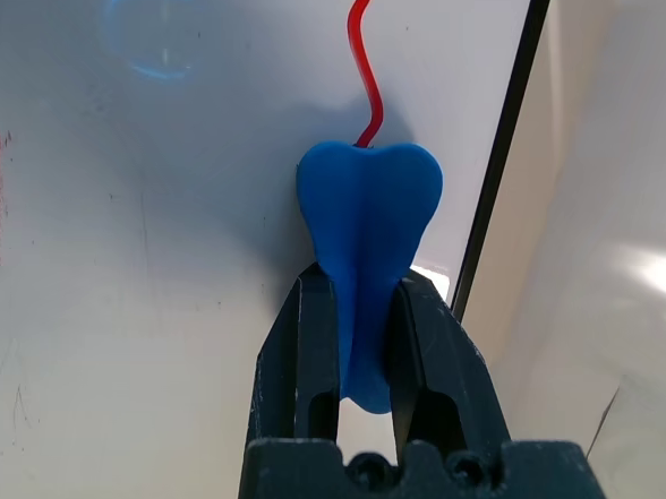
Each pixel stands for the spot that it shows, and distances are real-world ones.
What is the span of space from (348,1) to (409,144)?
1.53 inches

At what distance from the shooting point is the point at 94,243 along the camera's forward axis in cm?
11.7

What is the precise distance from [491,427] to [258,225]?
79mm

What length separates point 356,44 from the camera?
112 millimetres

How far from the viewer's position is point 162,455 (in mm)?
149

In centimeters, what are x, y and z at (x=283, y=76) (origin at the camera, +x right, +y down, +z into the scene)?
(-1.2, -4.4, 11.2)

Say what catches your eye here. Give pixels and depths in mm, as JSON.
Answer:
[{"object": "eraser", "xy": [369, 214], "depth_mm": 107}]

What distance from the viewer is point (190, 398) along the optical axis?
14.4cm

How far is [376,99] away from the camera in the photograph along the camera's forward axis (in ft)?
0.395

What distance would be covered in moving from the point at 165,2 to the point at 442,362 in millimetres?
100

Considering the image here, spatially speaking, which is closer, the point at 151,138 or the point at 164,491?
the point at 151,138

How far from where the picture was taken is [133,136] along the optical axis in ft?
0.360

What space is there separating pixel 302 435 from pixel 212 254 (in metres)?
0.069

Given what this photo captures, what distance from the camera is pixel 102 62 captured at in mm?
102

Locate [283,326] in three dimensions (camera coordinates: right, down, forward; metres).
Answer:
(-0.011, 0.016, 0.095)

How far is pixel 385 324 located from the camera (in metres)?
0.113
